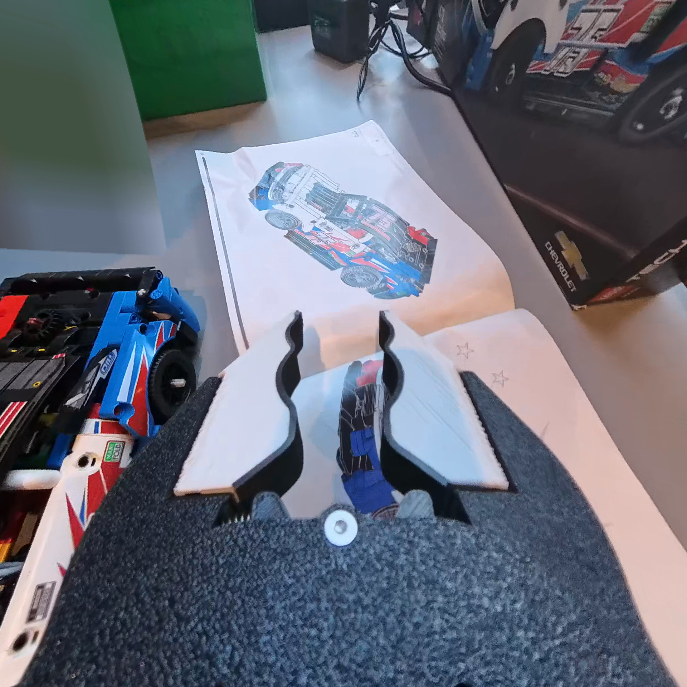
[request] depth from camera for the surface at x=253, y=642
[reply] around 3.9 centimetres
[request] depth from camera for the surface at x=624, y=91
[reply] around 15.5 centimetres
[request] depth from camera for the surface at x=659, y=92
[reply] around 14.0 centimetres
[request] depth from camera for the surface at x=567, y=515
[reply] around 5.8 centimetres
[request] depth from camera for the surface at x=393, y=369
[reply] around 10.2 centimetres
